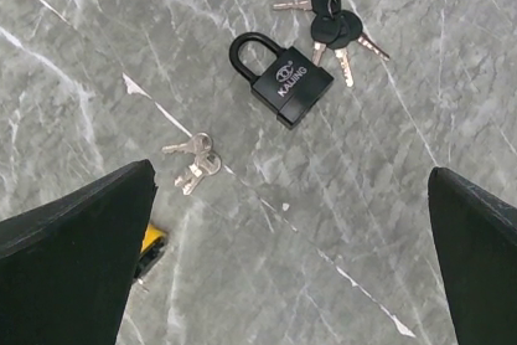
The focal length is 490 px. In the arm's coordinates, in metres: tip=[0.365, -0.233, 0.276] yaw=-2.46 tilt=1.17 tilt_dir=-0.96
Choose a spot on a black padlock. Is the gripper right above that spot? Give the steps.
Black padlock: at (293, 83)
Where the gripper would land: (248, 228)
Gap right in the image ≈ 0.030 m
Gap up in the image ≈ 0.116 m
Image right, in the arm's axes = (cos(yaw), sin(yaw)) = (cos(-2.46), sin(-2.46)) = (-0.777, -0.630)
Image up, in the arm's axes = (-sin(yaw), cos(yaw)) = (0.630, -0.777)
Move = gap right × image right + gap up × image up = 0.030 × (-0.777, -0.630) + 0.116 × (0.630, -0.777) = (0.050, -0.109) m
New position = tip + move = (0.365, -0.233) + (0.050, -0.109) = (0.415, -0.342) m
Distance to move = √(0.050² + (-0.109)²) = 0.120 m
Lined up (within 0.02 m)? 0.120 ≥ 0.02, so no
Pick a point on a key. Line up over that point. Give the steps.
Key: at (324, 3)
Where the gripper would land: (248, 228)
Gap right in the image ≈ 0.059 m
Gap up in the image ≈ 0.202 m
Image right, in the arm's axes = (cos(yaw), sin(yaw)) = (cos(-2.46), sin(-2.46)) = (-0.777, -0.630)
Image up, in the arm's axes = (-sin(yaw), cos(yaw)) = (0.630, -0.777)
Move = gap right × image right + gap up × image up = 0.059 × (-0.777, -0.630) + 0.202 × (0.630, -0.777) = (0.081, -0.194) m
New position = tip + move = (0.365, -0.233) + (0.081, -0.194) = (0.446, -0.427) m
Distance to move = √(0.081² + (-0.194)²) = 0.210 m
Lined up already (within 0.02 m)? 0.210 ≥ 0.02, so no
